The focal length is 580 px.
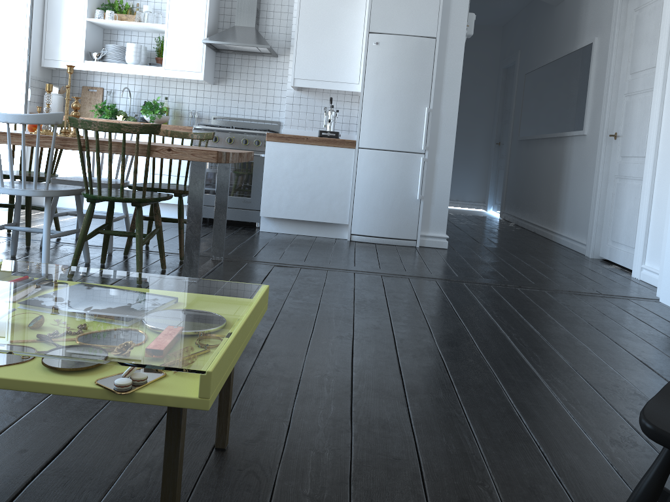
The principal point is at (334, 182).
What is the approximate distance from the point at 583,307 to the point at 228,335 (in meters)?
5.74

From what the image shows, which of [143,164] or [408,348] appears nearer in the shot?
[408,348]

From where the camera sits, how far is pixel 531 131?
7.45 m

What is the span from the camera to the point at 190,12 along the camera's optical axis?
5451 millimetres

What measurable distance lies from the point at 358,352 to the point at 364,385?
32cm

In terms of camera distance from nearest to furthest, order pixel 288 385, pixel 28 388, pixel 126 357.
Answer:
pixel 28 388 → pixel 288 385 → pixel 126 357

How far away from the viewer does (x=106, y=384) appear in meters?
0.93

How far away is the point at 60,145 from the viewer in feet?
9.55

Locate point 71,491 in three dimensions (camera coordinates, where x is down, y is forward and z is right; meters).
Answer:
(0.66, 1.22, -0.56)

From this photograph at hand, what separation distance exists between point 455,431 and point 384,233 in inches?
132

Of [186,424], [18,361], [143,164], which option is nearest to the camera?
[18,361]

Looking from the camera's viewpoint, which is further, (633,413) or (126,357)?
(126,357)

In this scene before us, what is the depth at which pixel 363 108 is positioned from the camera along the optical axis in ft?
16.3

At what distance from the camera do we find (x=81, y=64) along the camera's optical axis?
18.1ft

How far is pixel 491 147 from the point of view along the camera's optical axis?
9.73 meters

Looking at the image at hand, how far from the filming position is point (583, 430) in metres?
1.73

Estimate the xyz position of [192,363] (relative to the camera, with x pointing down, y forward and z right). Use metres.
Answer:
(2.68, 8.54, -2.12)

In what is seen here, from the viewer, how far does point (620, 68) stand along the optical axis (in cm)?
518

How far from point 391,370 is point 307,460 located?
0.70 metres

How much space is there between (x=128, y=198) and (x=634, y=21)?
4.47 meters

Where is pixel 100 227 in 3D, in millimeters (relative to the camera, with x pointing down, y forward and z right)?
(246, 3158, -1285)

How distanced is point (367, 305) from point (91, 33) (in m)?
4.25

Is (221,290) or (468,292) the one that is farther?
(221,290)
